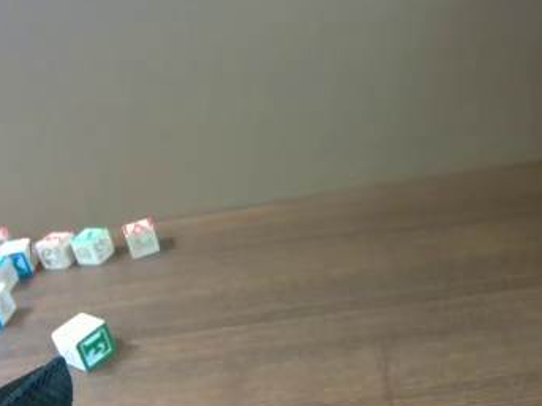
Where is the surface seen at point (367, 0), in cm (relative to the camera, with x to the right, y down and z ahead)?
(10.7, -22.3, 55.7)

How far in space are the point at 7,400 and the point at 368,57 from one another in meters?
0.560

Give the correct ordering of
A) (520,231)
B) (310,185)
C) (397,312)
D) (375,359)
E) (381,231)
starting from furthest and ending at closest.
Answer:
(310,185) > (381,231) > (520,231) > (397,312) > (375,359)

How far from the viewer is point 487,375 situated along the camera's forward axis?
330 mm

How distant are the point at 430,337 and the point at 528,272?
120mm

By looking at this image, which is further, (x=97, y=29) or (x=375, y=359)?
(x=97, y=29)

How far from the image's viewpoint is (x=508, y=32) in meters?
0.572

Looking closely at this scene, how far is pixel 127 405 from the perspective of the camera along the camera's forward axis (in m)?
0.371

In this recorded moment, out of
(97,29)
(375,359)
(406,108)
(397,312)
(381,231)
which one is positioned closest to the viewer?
(375,359)

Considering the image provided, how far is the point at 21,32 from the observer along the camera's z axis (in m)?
0.566

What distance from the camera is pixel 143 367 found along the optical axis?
0.405 metres

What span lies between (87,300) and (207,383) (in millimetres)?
190

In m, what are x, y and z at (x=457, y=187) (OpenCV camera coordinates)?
(0.225, -0.019, 0.599)

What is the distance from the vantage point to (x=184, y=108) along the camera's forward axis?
60.1 centimetres

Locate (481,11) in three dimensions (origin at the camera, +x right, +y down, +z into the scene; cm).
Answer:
(24.0, -21.8, 56.2)

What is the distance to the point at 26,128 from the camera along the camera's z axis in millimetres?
609

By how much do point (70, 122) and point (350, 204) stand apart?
33.5 cm

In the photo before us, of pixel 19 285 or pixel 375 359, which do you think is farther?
pixel 19 285

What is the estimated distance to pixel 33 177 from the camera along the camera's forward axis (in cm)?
63.2

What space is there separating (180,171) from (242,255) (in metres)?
0.153

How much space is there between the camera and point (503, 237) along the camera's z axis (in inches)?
18.85

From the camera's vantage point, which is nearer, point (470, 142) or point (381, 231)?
point (381, 231)

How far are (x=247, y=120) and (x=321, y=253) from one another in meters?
0.193
